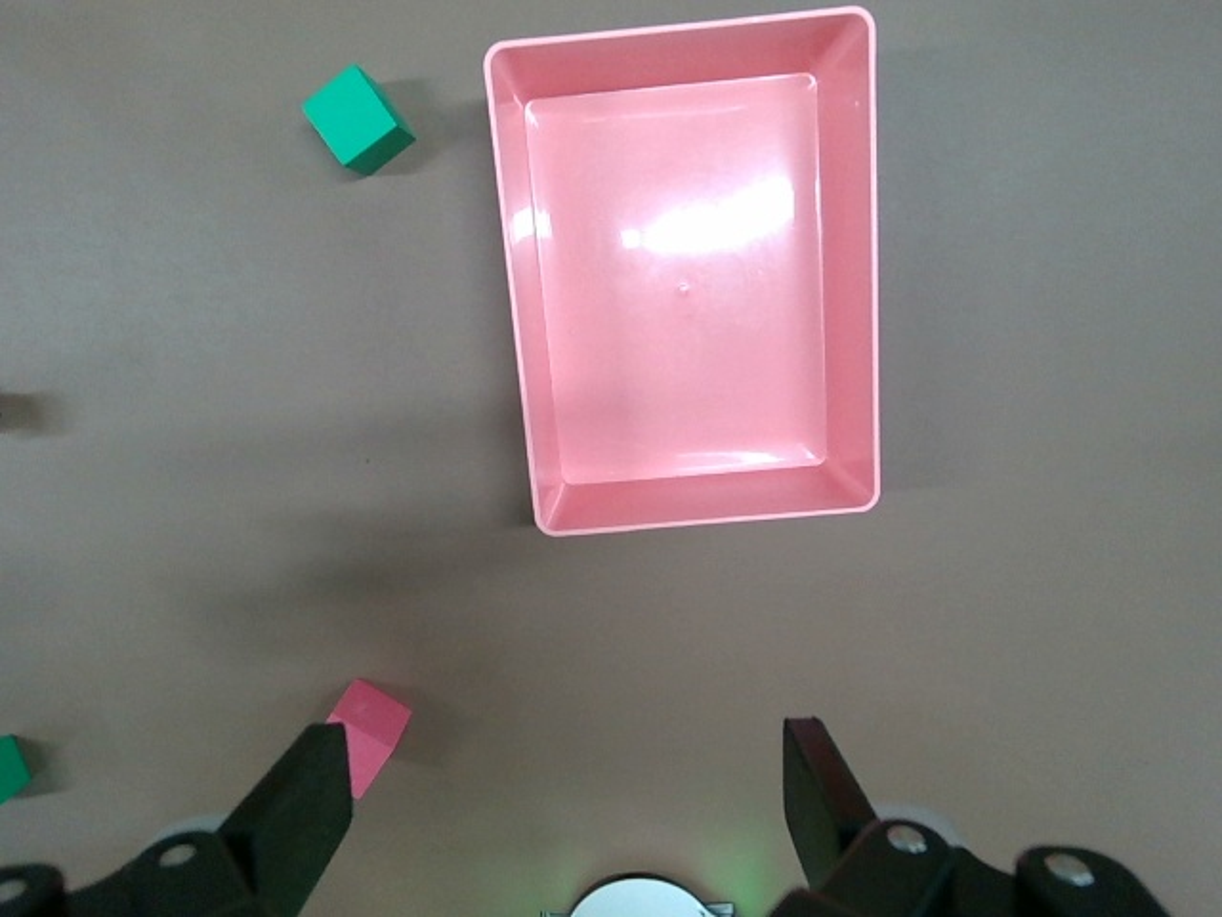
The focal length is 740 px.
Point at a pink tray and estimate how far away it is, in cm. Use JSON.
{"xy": [684, 167], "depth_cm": 55.1}
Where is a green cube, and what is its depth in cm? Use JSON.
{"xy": [350, 113], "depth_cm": 50.5}
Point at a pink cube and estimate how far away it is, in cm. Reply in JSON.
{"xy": [375, 717], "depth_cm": 63.4}
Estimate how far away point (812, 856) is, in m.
0.127
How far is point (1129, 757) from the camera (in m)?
0.657
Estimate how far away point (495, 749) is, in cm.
67.2
